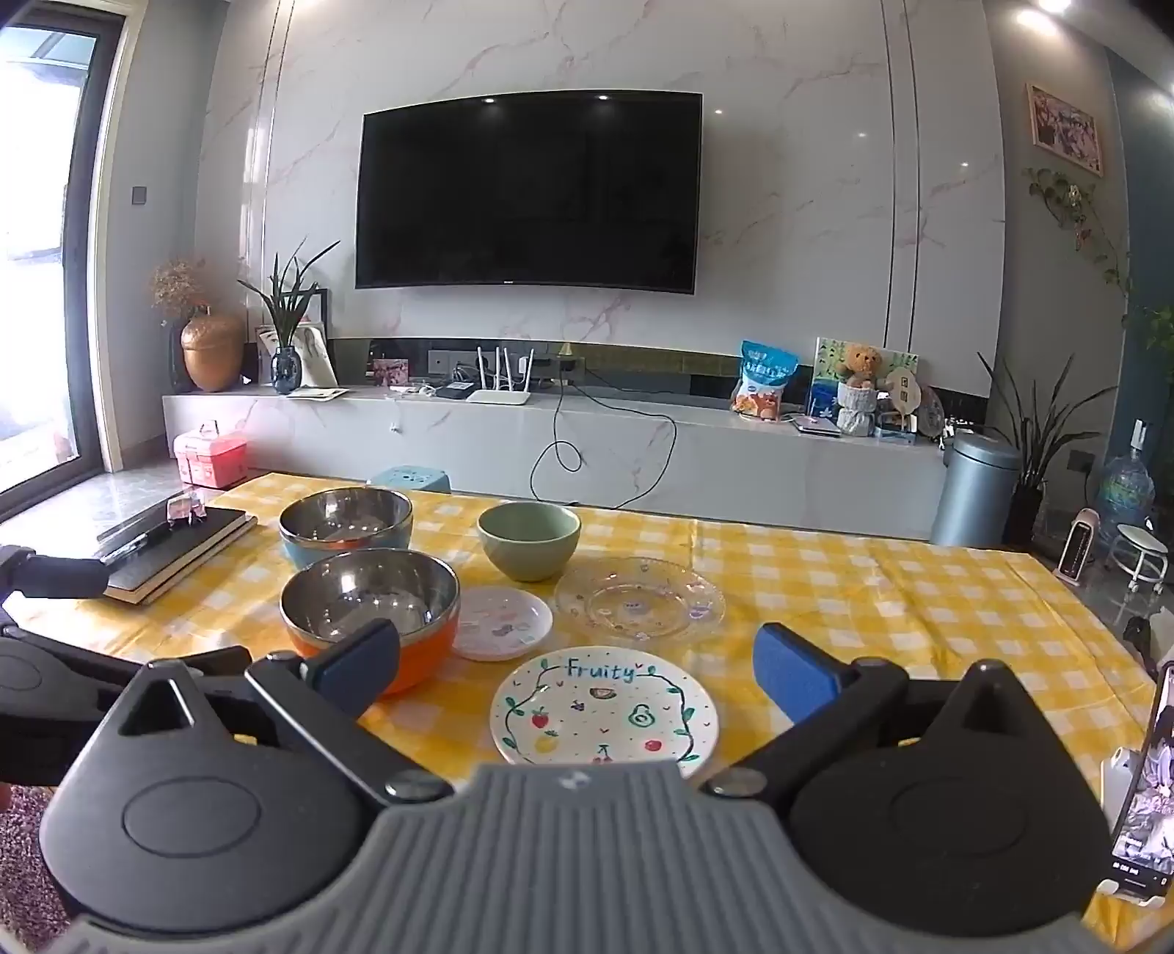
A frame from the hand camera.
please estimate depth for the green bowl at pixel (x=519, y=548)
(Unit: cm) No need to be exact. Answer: Around 48 cm
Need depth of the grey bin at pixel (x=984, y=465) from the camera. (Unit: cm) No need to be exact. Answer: Around 128 cm
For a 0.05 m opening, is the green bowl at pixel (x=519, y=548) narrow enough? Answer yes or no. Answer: No
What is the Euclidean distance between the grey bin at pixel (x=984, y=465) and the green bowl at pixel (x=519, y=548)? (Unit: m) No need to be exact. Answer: Around 1.47 m
